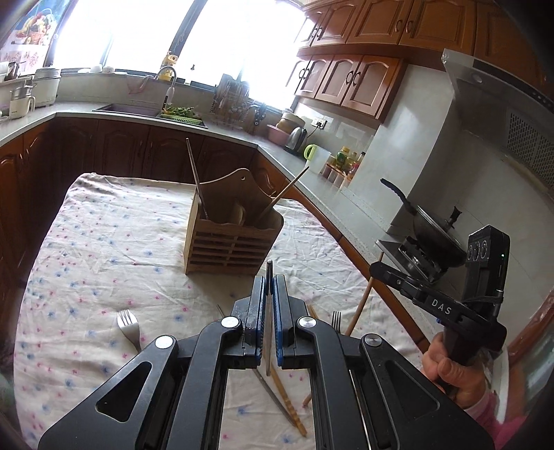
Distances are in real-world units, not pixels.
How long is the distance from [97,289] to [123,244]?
115mm

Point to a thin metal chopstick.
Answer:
(268,277)

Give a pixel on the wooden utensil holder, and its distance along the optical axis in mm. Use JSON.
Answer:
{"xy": [233, 239], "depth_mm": 344}

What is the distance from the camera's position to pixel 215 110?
1.461m

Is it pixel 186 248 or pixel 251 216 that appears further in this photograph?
pixel 251 216

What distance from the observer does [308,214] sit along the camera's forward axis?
772mm

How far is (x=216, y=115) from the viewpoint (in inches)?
59.16

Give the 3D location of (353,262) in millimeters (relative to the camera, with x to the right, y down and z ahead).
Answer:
(291, 119, 666)

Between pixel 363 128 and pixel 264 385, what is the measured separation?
1.556m

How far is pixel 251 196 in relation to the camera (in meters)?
0.379

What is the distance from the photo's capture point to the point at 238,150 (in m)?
1.339

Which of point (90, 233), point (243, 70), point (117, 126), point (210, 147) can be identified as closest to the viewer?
point (90, 233)

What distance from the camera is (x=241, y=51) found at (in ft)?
4.847

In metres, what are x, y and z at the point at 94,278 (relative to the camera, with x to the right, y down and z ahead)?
(-0.272, 0.082, 0.250)

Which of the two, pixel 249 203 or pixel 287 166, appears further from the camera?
pixel 287 166

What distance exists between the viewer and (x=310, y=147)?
1.207 m

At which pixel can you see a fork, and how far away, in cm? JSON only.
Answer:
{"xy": [129, 327], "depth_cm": 21.6}

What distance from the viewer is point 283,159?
4.137 ft

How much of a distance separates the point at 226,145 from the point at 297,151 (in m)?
0.556

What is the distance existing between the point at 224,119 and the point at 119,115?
85.8 centimetres
